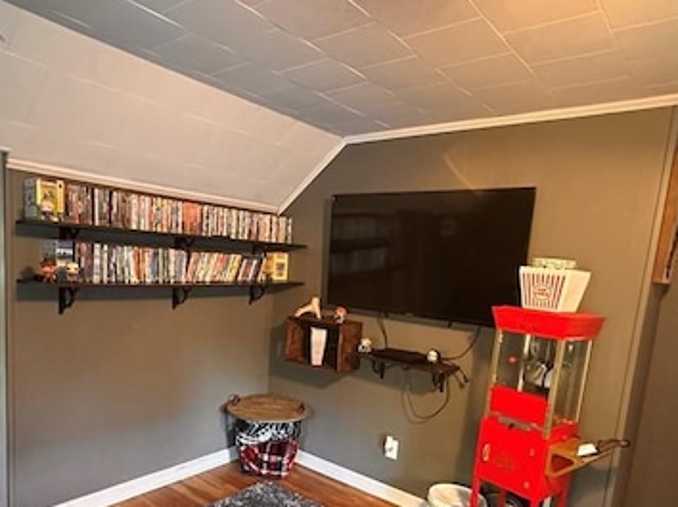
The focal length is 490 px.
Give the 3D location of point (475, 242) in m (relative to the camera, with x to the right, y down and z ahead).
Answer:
(0.73, -0.03, 2.80)

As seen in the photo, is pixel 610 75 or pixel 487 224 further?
pixel 487 224

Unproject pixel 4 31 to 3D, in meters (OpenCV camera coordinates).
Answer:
(-1.21, -0.78, 1.78)

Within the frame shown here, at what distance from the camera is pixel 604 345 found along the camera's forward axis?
2467 mm

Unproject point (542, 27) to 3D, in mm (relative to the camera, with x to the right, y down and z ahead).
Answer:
(664, -726, 1854)

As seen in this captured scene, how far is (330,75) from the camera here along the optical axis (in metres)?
2.30

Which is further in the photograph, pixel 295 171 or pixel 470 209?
pixel 295 171

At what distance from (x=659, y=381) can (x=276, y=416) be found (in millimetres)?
2286

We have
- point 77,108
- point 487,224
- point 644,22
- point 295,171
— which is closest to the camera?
point 644,22

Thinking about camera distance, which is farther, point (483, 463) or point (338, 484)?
point (338, 484)

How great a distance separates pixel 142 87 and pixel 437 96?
1.38 m

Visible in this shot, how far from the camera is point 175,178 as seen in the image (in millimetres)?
2848

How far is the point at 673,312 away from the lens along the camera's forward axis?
2.94 metres

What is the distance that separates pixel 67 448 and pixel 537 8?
285 centimetres

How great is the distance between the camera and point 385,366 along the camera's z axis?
310cm

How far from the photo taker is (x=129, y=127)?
7.86 feet

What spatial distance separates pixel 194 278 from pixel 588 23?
2.21 metres

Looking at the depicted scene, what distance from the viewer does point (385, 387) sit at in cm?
312

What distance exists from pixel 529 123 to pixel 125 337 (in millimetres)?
2498

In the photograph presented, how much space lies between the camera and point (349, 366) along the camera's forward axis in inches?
123

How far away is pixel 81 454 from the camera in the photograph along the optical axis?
2.46 metres

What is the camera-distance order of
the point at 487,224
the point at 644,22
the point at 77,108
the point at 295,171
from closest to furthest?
the point at 644,22, the point at 77,108, the point at 487,224, the point at 295,171

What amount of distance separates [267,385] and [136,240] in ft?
5.10
